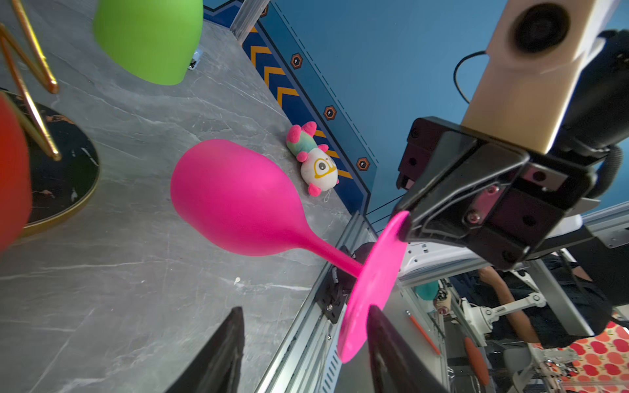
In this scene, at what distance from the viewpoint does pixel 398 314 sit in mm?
685

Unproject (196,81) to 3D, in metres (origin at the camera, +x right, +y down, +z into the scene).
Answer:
(-0.250, -0.233, 0.493)

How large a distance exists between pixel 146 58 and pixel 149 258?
218 millimetres

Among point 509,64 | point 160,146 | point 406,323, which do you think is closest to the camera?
point 509,64

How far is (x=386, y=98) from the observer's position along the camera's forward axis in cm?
66.2

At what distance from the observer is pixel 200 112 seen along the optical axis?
46.1 cm

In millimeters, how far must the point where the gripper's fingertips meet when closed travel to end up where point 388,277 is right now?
55

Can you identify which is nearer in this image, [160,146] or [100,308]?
[100,308]

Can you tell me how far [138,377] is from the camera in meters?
0.231

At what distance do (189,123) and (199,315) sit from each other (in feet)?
1.054

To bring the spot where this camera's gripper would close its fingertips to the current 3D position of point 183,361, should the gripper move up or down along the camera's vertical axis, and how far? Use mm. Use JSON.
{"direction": "down", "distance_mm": 138}

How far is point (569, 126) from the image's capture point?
155mm

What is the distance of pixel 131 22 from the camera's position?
0.638 ft

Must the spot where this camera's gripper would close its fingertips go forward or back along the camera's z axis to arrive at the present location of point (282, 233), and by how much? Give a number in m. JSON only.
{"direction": "forward", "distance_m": 0.044}

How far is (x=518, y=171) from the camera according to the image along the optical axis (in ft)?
0.414

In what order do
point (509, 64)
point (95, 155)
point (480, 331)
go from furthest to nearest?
point (480, 331) → point (95, 155) → point (509, 64)

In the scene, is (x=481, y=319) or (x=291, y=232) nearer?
(x=291, y=232)

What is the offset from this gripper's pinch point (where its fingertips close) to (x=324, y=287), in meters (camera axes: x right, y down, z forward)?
(0.036, 0.143, 0.390)

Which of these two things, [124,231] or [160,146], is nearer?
[124,231]

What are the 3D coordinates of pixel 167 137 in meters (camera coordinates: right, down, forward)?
(-0.242, -0.089, 0.380)

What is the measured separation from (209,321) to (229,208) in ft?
0.767

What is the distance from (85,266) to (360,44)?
2.451 ft

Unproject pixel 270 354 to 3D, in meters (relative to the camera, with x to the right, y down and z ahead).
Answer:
(-0.058, 0.234, 0.341)

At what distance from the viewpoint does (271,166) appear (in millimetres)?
164

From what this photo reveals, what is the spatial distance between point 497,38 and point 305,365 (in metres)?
0.453

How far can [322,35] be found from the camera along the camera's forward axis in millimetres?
685

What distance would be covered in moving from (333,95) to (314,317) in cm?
61.1
